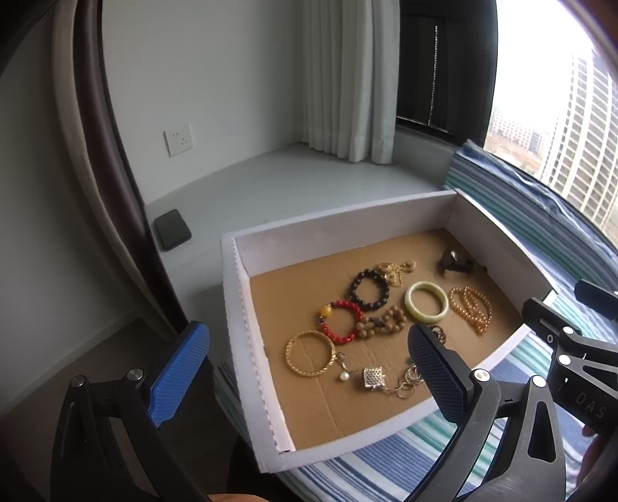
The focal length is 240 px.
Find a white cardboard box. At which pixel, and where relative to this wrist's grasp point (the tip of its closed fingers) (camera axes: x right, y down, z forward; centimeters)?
(236, 321), offset (-7.1, 3.2, 9.8)

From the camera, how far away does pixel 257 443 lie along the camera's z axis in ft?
0.46

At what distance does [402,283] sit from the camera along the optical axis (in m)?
0.38

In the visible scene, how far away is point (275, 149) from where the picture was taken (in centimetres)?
85.9

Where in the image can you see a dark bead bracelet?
(368, 290)

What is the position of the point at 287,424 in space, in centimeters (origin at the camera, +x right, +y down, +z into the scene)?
(-2.2, 19.9, 23.0)

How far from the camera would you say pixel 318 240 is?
392 mm

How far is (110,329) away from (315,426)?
1.29 metres

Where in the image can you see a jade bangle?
(425, 301)

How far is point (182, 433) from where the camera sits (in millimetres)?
686

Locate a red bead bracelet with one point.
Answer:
(341, 323)

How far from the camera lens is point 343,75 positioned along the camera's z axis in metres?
0.57

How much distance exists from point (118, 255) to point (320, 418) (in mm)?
623

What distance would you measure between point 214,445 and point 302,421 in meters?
0.80

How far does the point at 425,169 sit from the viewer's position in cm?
66.9

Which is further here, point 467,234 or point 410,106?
point 410,106

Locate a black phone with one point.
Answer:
(173, 229)

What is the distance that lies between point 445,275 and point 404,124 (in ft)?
2.11

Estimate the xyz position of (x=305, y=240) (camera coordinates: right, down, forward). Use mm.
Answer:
(-2, -25, 383)

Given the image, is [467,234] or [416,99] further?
[416,99]

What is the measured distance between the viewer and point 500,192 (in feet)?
1.59

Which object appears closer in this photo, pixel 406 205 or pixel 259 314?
pixel 259 314

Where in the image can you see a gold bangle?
(310, 353)
